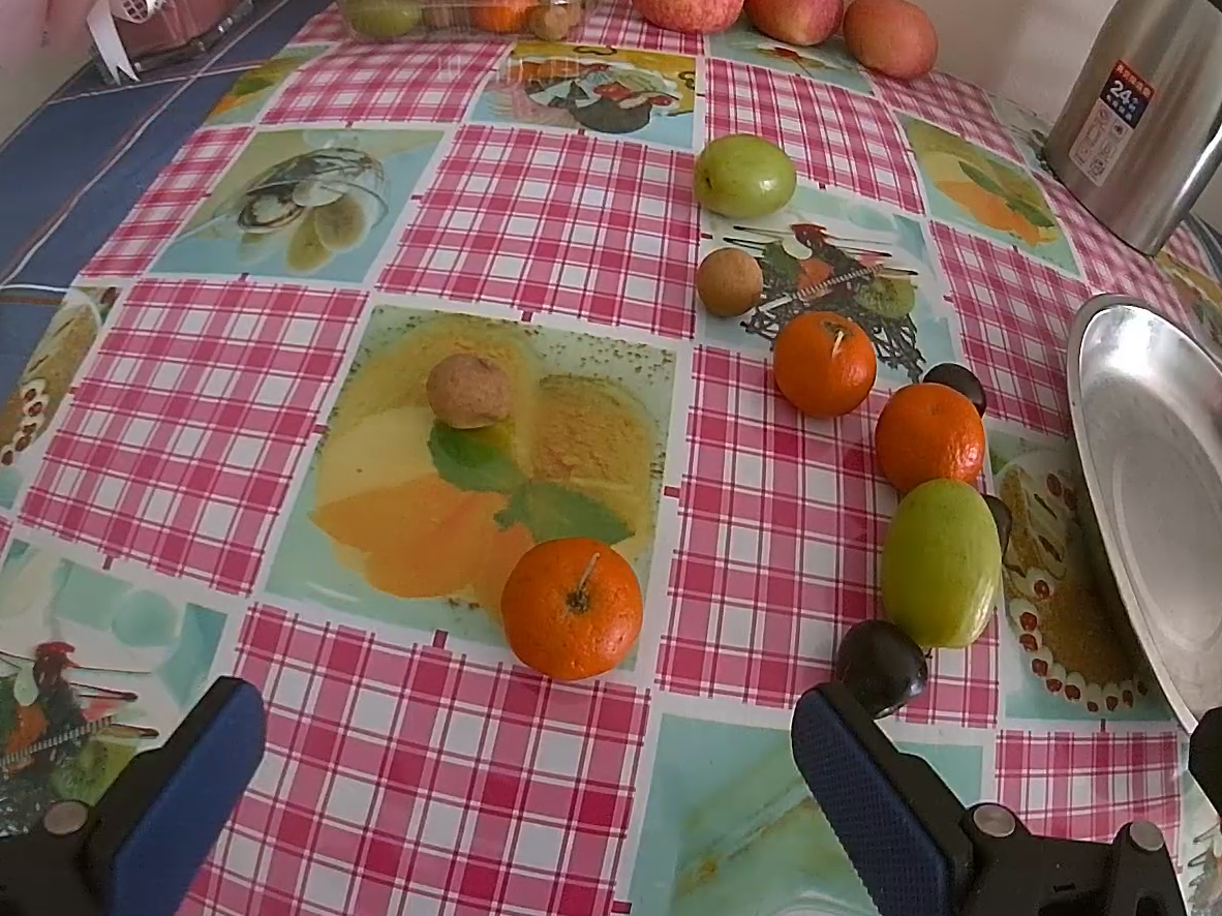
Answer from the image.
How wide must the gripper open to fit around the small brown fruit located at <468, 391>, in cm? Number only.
2.6
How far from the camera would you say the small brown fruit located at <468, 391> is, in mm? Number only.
192
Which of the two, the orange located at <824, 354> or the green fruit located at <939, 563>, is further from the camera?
orange
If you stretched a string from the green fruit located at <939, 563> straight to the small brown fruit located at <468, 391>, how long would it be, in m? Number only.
0.149
